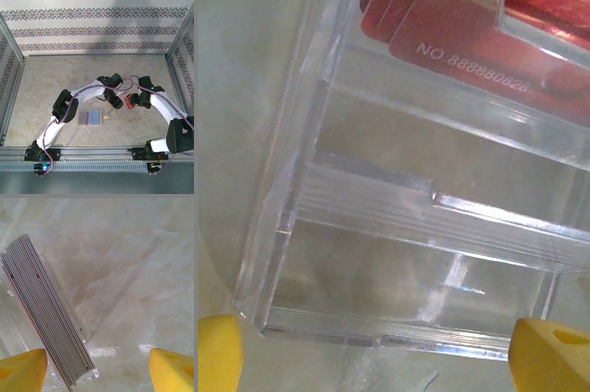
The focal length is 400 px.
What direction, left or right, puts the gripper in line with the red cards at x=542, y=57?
Right

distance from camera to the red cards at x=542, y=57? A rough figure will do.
Approximately 8 centimetres

